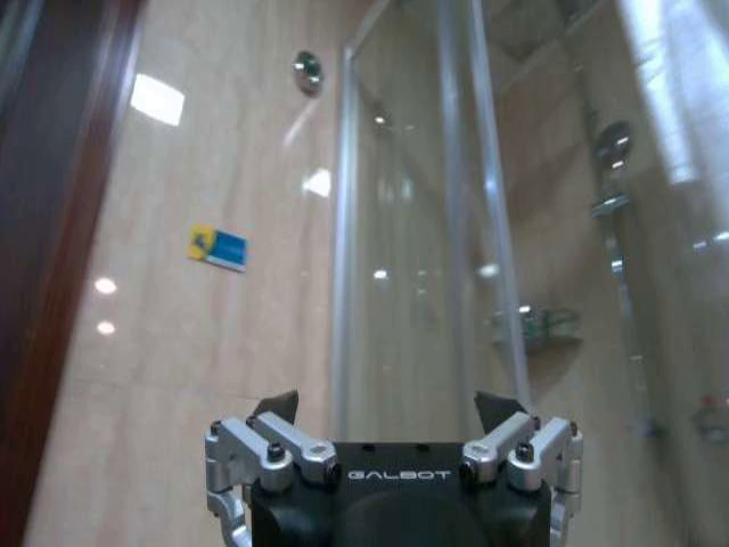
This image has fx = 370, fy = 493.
The distance between the lens and the point at (591, 340) is 1300 millimetres.
The range from the camera to the point at (246, 285) is 858 millimetres.
The point at (426, 247) and the point at (621, 241) differ in depth, and the closer of them is the point at (426, 247).
Measured from the camera, the point at (169, 170) is 807 millimetres away.
The point at (130, 24) lies at roughly 820 millimetres from the camera.
